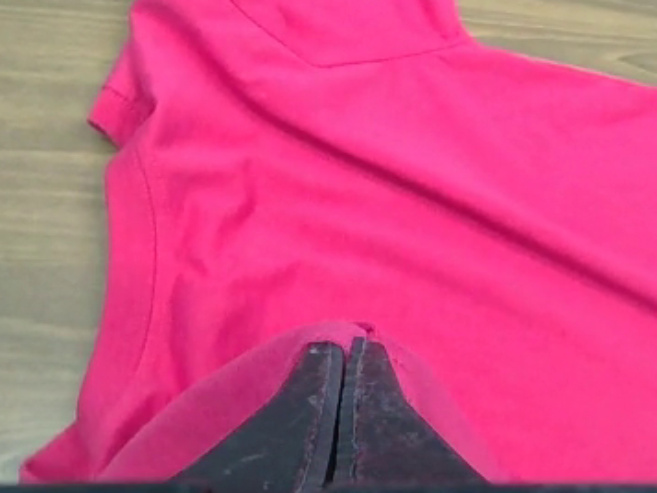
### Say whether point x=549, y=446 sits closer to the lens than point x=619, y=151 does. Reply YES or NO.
YES.

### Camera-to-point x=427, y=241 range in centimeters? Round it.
~35 cm.

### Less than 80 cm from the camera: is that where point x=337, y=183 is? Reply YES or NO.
YES.

